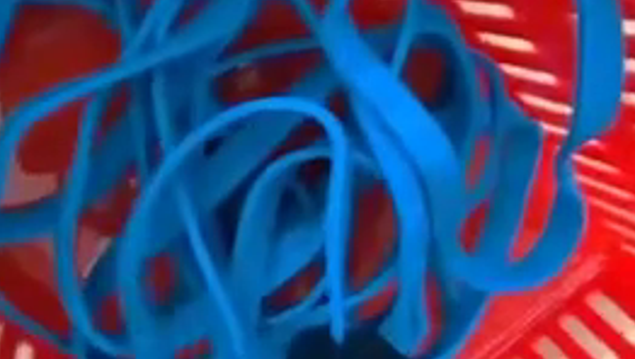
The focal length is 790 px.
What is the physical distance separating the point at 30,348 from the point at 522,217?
0.287ft

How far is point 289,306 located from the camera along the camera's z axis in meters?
0.123

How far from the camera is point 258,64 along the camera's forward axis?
0.398 feet

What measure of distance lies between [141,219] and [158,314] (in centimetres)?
1.9

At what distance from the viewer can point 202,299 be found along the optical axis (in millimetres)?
120

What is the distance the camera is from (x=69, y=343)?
131 mm

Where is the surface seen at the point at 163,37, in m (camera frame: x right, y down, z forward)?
(-0.021, -0.019, 0.107)

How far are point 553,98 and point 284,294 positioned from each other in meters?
0.052

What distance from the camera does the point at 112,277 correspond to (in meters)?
0.123

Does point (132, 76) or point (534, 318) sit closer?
point (132, 76)

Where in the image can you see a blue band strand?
(289, 314)

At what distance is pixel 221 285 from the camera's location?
0.114 metres

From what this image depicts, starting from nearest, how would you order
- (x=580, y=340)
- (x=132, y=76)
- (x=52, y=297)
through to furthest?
(x=132, y=76), (x=52, y=297), (x=580, y=340)

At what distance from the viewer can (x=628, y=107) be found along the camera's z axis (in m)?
0.113

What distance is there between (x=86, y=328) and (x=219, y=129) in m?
0.037

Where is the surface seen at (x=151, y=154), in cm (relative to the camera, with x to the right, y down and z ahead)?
(-2.5, -0.4, 11.6)

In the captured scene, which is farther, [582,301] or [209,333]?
[582,301]

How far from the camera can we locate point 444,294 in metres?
0.144
